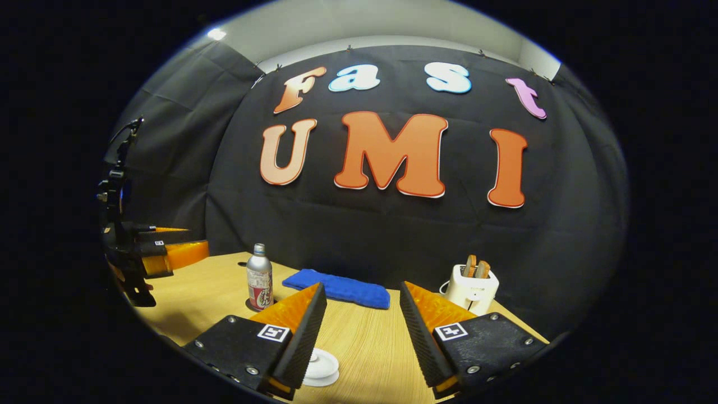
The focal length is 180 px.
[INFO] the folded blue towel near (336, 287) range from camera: 54 cm
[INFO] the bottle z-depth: 32 cm
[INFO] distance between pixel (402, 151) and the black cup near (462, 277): not in view
